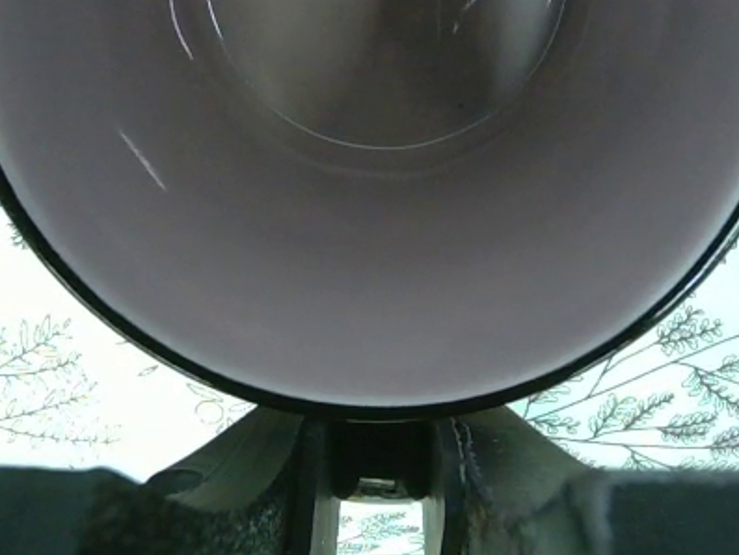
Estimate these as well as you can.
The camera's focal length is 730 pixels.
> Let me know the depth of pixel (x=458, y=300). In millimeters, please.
97 mm.
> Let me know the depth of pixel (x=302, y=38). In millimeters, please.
145 mm.
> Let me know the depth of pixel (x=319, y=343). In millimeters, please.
93 mm.
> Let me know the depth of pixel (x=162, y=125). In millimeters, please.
109 mm.
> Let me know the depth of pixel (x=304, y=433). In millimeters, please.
91 mm.
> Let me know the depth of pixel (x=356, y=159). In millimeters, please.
142 mm.
